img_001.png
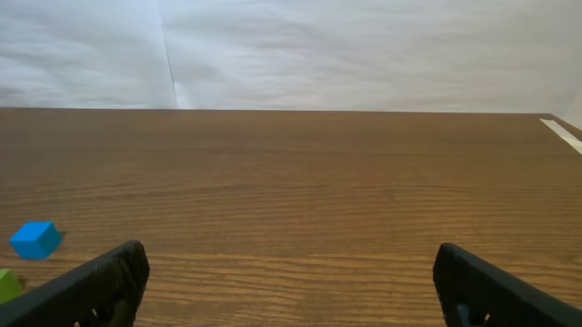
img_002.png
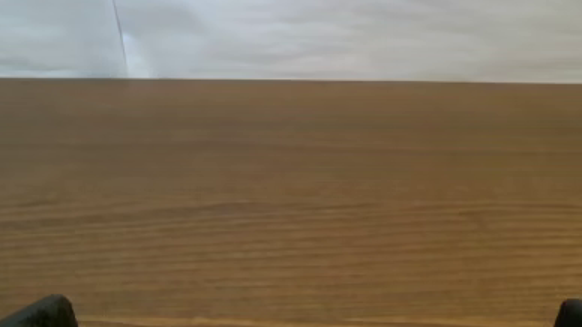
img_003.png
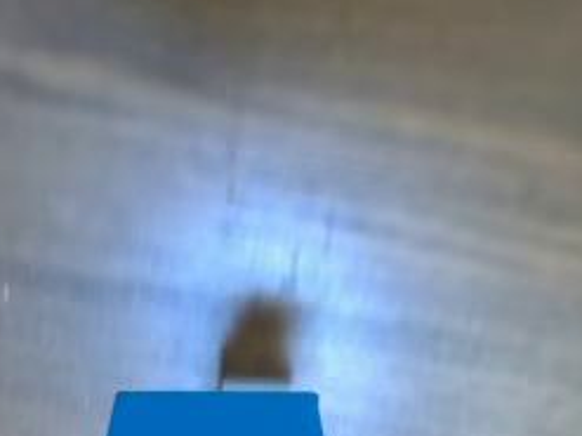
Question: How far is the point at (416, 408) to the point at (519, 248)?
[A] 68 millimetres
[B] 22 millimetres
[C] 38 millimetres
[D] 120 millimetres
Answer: A

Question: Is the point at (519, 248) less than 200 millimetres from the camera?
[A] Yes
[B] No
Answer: B

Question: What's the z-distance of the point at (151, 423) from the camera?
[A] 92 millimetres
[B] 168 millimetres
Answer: A

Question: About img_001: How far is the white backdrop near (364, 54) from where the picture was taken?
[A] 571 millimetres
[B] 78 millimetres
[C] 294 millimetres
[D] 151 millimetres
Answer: A

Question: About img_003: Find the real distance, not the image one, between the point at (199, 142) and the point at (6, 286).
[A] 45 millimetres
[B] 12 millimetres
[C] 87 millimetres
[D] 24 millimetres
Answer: C

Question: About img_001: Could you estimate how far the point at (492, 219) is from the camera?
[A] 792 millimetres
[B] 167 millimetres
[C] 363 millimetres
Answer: C

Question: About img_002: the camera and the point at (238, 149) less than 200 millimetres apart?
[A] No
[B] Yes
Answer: A

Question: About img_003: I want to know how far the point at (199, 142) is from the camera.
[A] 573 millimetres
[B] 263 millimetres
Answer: B

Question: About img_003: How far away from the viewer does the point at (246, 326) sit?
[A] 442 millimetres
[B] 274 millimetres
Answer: B

